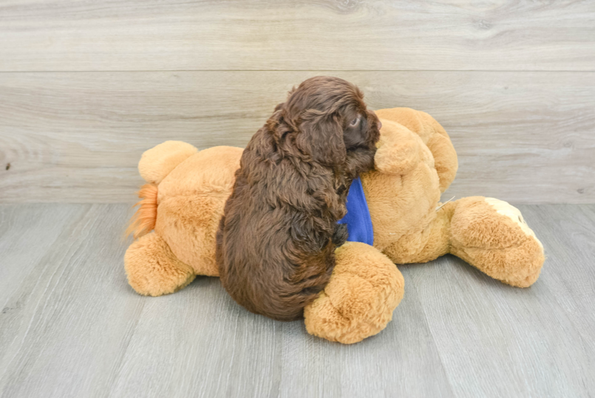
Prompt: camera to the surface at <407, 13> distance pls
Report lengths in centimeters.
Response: Approximately 80.7cm.

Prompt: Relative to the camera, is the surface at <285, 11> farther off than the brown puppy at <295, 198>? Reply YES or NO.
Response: YES

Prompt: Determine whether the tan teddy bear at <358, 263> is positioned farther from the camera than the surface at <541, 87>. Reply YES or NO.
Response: NO

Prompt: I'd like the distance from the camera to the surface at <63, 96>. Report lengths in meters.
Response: Maybe 0.879m.

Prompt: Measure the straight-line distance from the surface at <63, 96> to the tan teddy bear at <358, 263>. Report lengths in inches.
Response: About 19.7in.

